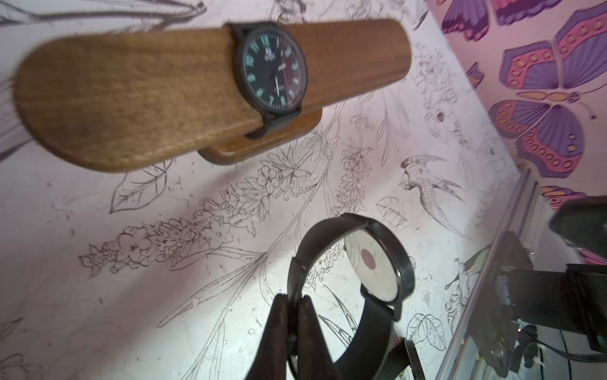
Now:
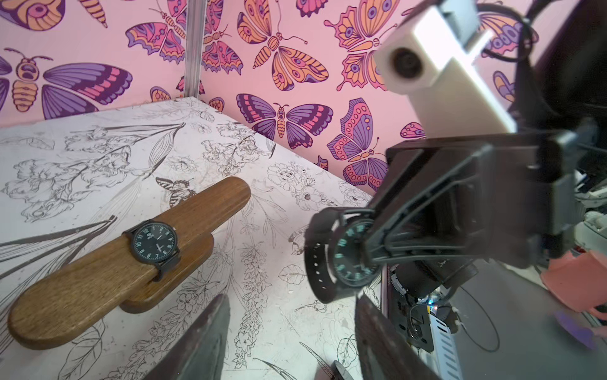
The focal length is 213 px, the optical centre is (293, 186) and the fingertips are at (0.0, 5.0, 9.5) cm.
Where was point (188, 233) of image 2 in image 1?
[318, 85]
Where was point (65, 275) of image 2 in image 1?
[120, 51]
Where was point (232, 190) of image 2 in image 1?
[391, 46]
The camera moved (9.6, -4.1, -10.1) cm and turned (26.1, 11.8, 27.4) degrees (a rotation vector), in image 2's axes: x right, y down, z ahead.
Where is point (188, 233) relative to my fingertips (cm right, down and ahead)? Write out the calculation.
Same point in image 1: (318, 85)
Lens distortion: small
With the camera's turn undone = (318, 85) rotated by (-26.1, -11.8, -27.4) degrees = (251, 195)
Parallax in x = 251 − 188 = 63 px
Pixels from centre = 251 − 293 = -42 px
Depth = (focal length × move right − pixels from centre × move ahead) / parallax = (213 × 9.6 − (-42) × (-10.1)) / 63 = (2044.8 − 424.2) / 63 = 1620.6 / 63 = 25.7 cm
Right of the camera ≈ -12.7 cm
Down from the camera ≈ 5.3 cm
From the fingertips = (right, down, depth) − fingertips = (-12.7, 5.3, 25.7) − (0.0, 5.0, 9.5) = (-12.7, 0.3, 16.2) cm
Is that point where the fingertips would close? no
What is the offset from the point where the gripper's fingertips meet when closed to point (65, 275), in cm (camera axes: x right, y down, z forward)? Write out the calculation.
Same point in image 1: (120, 51)
Lens distortion: small
With the camera's turn undone = (120, 51) rotated by (-26.1, -11.8, -27.4) degrees = (26, 256)
Parallax in x = 26 − 65 = -39 px
Pixels from centre = 26 − 293 = -267 px
Depth = (focal length × move right − pixels from centre × move ahead) / parallax = (213 × 9.6 − (-267) × (-10.1)) / (-39) = (2044.8 − 2696.7) / (-39) = -651.9 / (-39) = 16.7 cm
Right of the camera ≈ -17.9 cm
Down from the camera ≈ 6.6 cm
From the fingertips = (right, down, depth) − fingertips = (-17.9, 6.6, 16.7) − (0.0, 5.0, 9.5) = (-17.9, 1.6, 7.2) cm
Is that point where the fingertips would close? no
